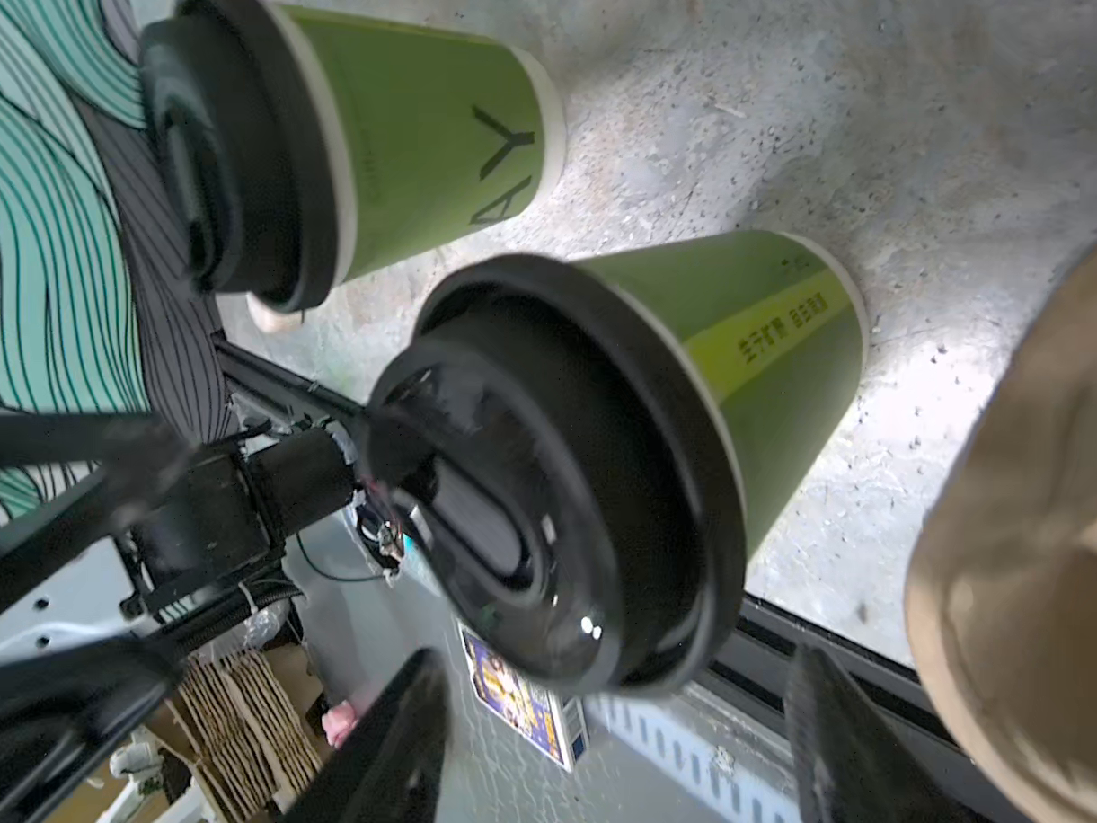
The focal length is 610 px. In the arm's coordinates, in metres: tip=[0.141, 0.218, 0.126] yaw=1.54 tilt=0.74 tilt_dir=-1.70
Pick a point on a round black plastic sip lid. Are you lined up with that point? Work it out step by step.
Round black plastic sip lid: pixel (234, 126)
Going straight down, the gripper lands at: (646, 643)
Gap right in the picture: about -0.130 m
Gap up in the picture: about 0.069 m
Picture right, in the arm's axes = (cos(yaw), sin(yaw)) = (cos(1.54), sin(1.54)) = (0.031, 1.000)
Picture up, in the arm's axes = (-sin(yaw), cos(yaw)) = (-1.000, 0.031)
Move = gap right * picture right + gap up * picture up = -0.130 * (0.031, 1.000) + 0.069 * (-1.000, 0.031) = (-0.073, -0.128) m
New position = tip + move = (0.141, 0.218) + (-0.073, -0.128) = (0.068, 0.090) m
Distance to move = sqrt((-0.073)^2 + (-0.128)^2) = 0.147 m
Lined up (within 0.02 m)? 0.147 >= 0.02, so no
